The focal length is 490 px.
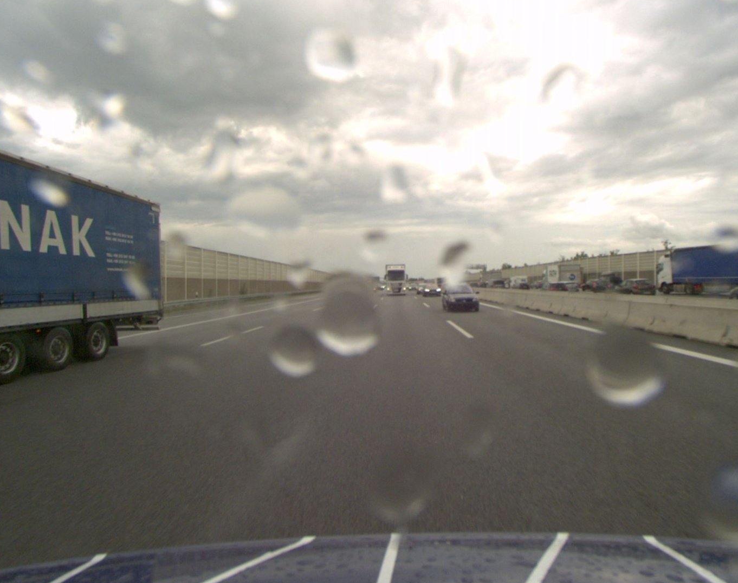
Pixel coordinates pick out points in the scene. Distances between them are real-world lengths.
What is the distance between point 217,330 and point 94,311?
808 centimetres

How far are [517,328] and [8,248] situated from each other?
533 inches

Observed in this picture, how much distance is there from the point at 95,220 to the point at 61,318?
2.44m

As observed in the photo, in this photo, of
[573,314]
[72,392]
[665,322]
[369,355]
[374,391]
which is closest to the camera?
[374,391]

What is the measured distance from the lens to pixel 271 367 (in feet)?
33.6

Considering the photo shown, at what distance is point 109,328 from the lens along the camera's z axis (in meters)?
12.0

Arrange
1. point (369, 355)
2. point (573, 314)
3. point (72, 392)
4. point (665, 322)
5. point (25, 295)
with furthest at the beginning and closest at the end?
point (573, 314)
point (665, 322)
point (369, 355)
point (25, 295)
point (72, 392)

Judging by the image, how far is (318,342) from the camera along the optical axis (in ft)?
47.2

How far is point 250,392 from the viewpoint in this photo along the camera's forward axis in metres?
7.98

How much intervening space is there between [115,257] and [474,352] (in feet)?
28.8

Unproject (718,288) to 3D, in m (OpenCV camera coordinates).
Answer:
(26.79, -0.24, 36.13)

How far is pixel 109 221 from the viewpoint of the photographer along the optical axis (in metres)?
11.9

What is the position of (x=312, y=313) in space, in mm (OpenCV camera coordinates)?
(-3070, 1255, 28153)

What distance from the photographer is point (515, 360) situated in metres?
10.0

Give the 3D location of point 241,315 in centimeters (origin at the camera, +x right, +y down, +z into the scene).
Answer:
(-722, 139, 2876)

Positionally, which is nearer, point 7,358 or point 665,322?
point 7,358

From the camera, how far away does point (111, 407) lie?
7376 millimetres

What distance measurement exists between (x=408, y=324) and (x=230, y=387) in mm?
11403

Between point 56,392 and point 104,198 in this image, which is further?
point 104,198

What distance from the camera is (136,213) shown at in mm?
13107

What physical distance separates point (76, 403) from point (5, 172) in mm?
4370

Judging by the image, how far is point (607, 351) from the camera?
34.6 feet

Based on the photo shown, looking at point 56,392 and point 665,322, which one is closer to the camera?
point 56,392
